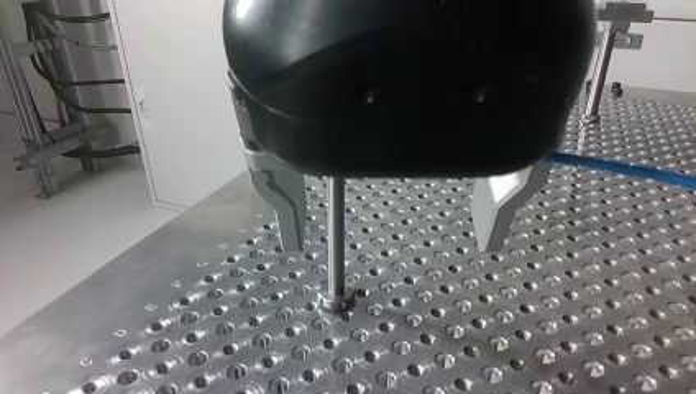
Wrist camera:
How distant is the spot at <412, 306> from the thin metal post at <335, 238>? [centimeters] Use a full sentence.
A string stretched from the thin metal post at <335, 238> to the spot at <412, 306> would measure 6 cm.
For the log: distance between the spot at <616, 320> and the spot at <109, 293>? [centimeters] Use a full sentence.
The distance from the spot at <616, 320> to the spot at <109, 293> is 26 cm.
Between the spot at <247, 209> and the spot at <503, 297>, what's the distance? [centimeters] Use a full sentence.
The 3D distance between the spot at <247, 209> and the spot at <503, 297> comes to 18 cm.
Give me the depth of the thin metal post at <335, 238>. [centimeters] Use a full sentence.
From where the picture was taken, the thin metal post at <335, 238> is about 24 cm away.
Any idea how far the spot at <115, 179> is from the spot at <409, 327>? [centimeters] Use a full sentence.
The spot at <115, 179> and the spot at <409, 327> are 193 cm apart.
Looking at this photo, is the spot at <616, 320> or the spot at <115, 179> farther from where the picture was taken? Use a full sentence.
Of the spot at <616, 320> and the spot at <115, 179>, the one sitting further away is the spot at <115, 179>.
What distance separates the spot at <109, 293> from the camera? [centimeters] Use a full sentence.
The camera is separated from the spot at <109, 293> by 26 cm.
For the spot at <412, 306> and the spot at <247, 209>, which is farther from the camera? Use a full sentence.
In this photo, of the spot at <412, 306> and the spot at <247, 209>, the more distant one is the spot at <247, 209>.
